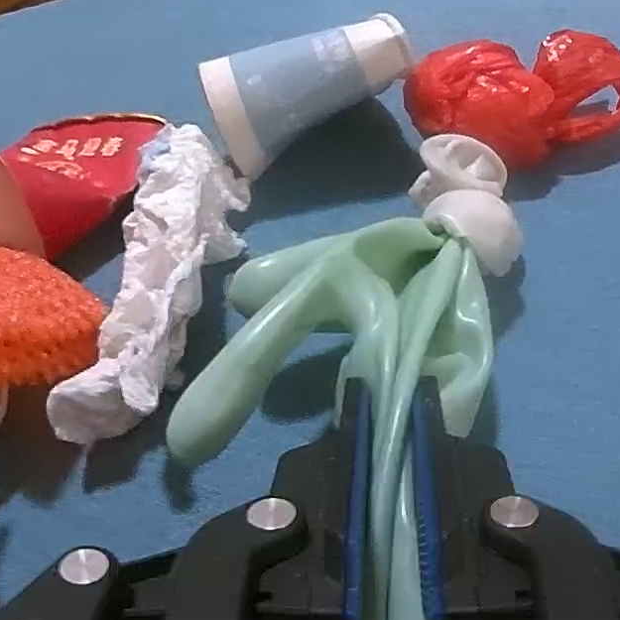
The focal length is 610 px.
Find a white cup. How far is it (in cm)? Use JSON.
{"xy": [269, 92], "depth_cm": 21.2}
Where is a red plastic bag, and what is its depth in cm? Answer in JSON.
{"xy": [473, 88], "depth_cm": 21.1}
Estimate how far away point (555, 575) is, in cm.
6.4
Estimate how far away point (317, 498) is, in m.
0.09
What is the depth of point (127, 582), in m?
0.07
